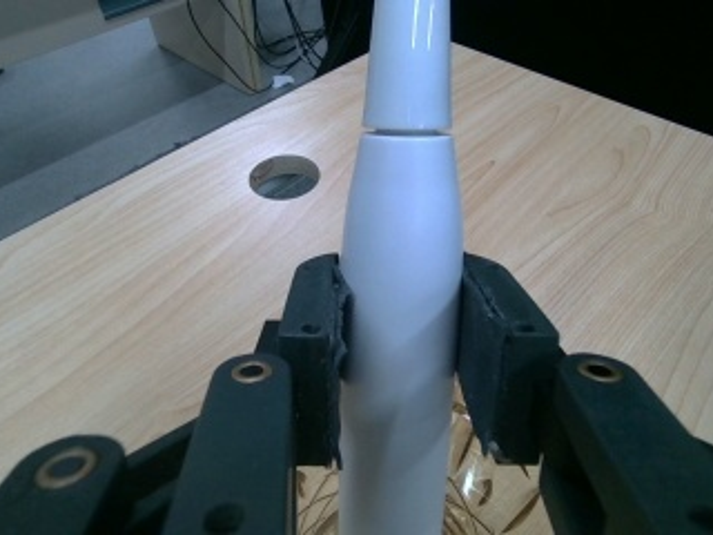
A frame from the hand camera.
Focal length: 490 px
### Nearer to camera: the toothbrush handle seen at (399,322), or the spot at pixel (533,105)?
The toothbrush handle seen at (399,322).

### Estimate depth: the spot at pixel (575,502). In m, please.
About 0.07 m.

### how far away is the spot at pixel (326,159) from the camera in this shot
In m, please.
About 0.35 m.

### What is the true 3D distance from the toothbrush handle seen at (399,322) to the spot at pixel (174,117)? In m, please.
About 1.60 m.

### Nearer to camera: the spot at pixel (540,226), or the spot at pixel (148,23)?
The spot at pixel (540,226).

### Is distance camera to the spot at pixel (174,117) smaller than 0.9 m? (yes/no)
No.

